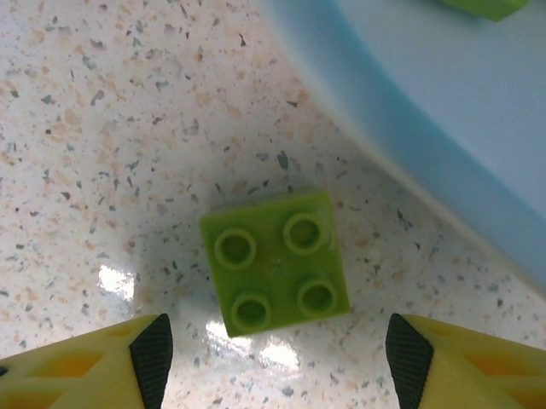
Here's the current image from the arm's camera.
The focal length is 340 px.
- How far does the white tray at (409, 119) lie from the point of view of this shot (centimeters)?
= 9.2
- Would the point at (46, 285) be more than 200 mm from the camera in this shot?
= No
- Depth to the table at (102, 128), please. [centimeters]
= 9.3
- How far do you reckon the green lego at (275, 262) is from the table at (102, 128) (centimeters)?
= 6.1
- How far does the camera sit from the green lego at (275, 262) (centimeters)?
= 8.0
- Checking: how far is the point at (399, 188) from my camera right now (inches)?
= 3.8
